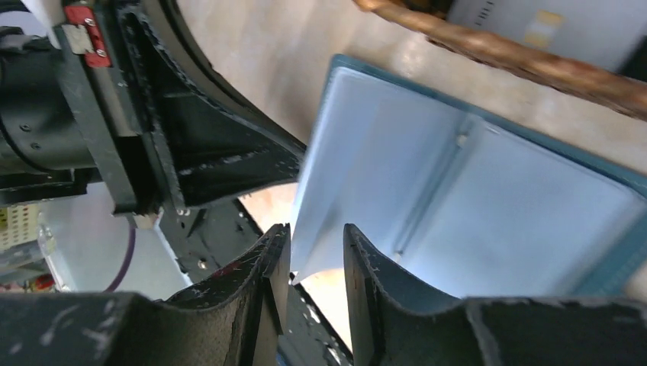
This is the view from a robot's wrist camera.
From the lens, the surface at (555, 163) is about 5 inches away.
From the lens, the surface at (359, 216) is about 7 inches away.
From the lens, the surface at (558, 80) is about 3 inches away.
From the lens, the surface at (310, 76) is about 8 inches away.
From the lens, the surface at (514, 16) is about 5 inches away.
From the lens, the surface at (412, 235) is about 7 inches away.
